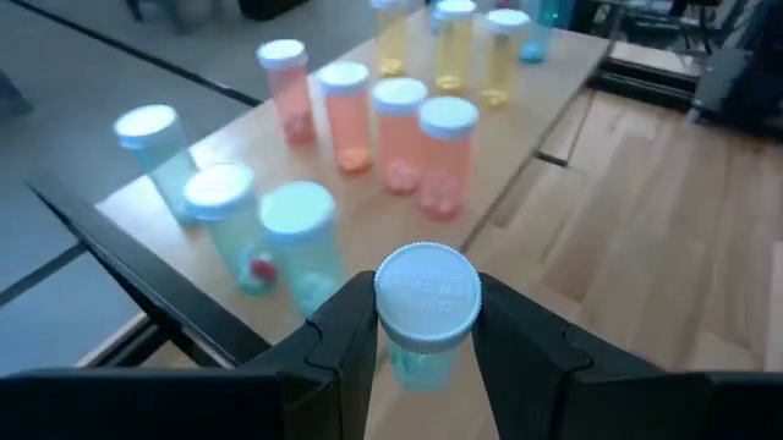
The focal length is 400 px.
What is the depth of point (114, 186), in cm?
175.3
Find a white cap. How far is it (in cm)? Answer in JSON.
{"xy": [428, 282], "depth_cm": 9.7}
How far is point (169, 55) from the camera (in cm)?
261.0
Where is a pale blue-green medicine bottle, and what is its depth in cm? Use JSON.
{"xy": [297, 213], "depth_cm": 14.0}
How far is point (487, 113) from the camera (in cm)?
28.4
